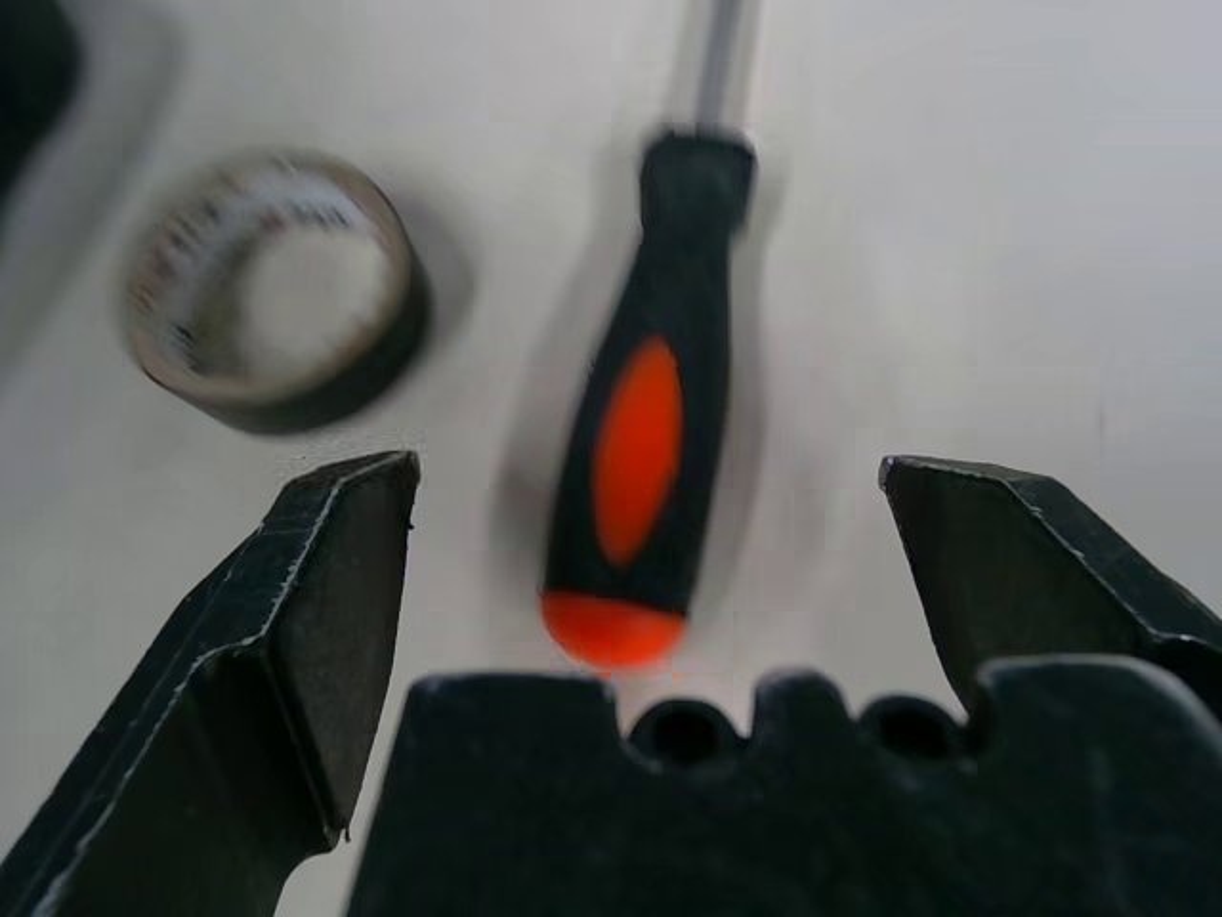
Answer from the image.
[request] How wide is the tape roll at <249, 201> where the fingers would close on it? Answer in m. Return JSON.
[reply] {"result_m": 0.050}
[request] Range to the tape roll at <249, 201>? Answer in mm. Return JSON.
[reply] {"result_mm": 140}
